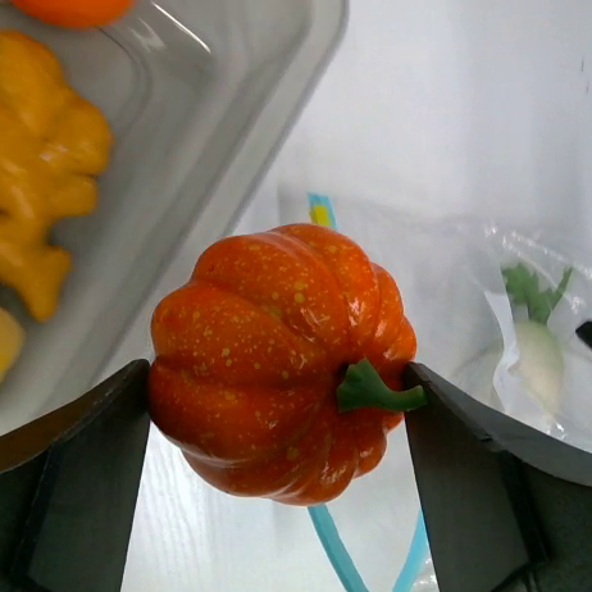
In a mirrored, selfie-style preview of this shot, which way from the orange pumpkin located at column 263, row 322 is the white radish located at column 537, row 360: right or left? Return JSON.
Answer:
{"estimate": "left"}
Does the right side of the frame lie nearer to the white radish located at column 537, row 360 than the left side does? Return JSON.
Answer:
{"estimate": "yes"}
If this were one lens of a stereo pair, which would show the larger disparity between left and right images: the orange pumpkin located at column 263, row 322 or the white radish located at column 537, row 360? Return JSON.
Answer:
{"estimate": "the orange pumpkin"}
